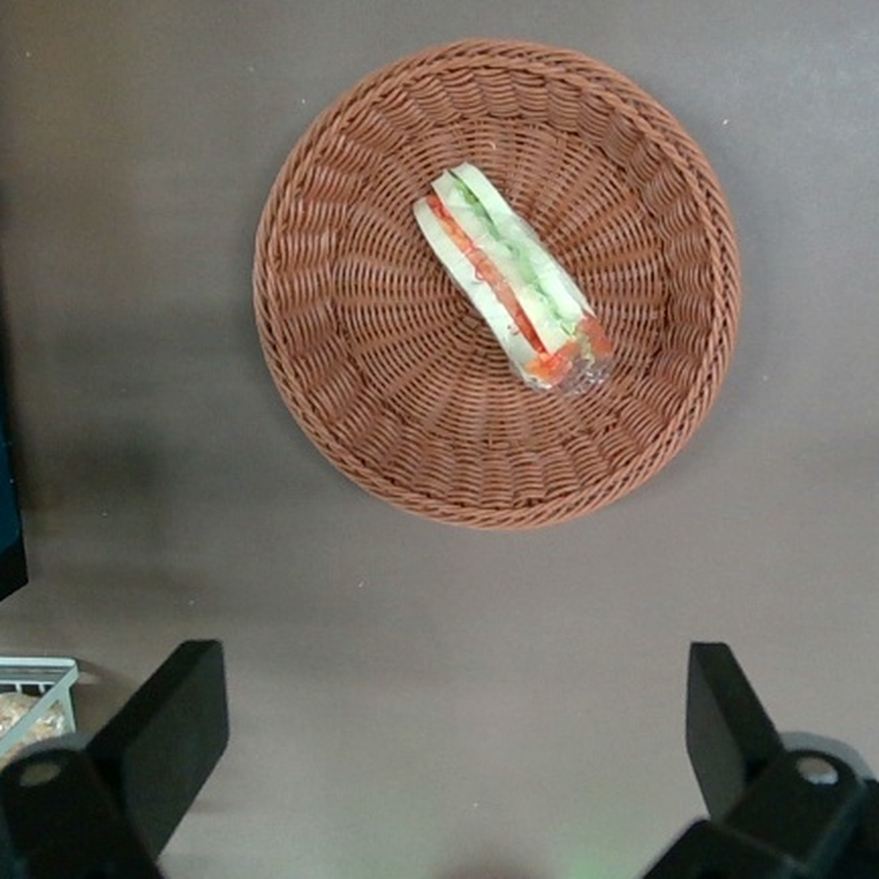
What's the distance from my viewpoint to the basket located at (354, 392) (cm)? Just the number.
Answer:
52.7
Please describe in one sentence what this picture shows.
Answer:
A wrapped sandwich lies in a woven reddish-brown basket on a grey surface, with two dark gripper fingers at the bottom and parts of other objects at the left edge.
In the hand cam, gripper up or down to aim squarely at the sandwich located at (508, 277)?
Answer:
up
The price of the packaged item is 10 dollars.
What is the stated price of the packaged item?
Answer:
The stated price is 10 dollars.
left or right to line up w/ the basket located at (354, 392)?
Answer:
left
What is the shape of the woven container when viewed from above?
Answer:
The woven container is round.
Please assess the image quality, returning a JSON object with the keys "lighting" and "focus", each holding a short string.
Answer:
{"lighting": "adequate indoor lighting with soft shadows", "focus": "slightly soft, but the main objects are clear"}
